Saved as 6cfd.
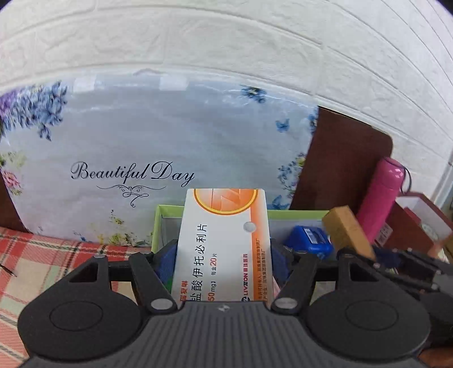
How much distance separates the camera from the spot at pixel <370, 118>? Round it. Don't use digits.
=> twenty-nine centimetres
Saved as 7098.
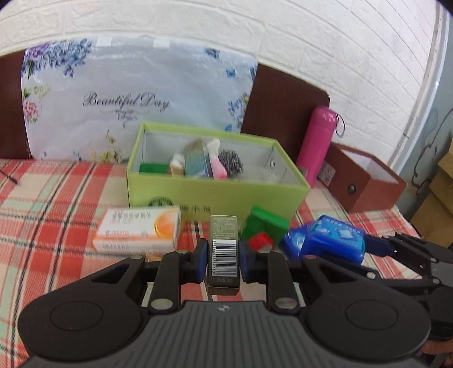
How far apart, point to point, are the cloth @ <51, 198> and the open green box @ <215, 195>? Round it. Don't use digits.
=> twenty-nine centimetres
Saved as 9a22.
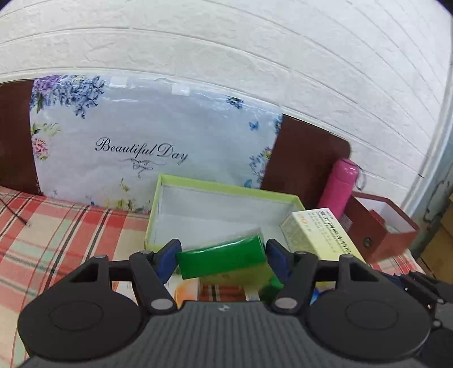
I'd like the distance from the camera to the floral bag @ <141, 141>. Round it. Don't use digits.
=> thirty-four centimetres
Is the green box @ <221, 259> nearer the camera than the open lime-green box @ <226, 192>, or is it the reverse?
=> the green box
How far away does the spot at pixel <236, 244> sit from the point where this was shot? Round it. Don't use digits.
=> thirteen centimetres
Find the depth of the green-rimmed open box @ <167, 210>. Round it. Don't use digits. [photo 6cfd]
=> twenty-seven centimetres
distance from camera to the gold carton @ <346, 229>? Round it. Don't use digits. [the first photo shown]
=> twenty-eight centimetres
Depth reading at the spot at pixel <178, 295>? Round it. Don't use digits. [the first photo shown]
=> eleven centimetres
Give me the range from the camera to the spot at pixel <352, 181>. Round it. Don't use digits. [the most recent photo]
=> forty centimetres
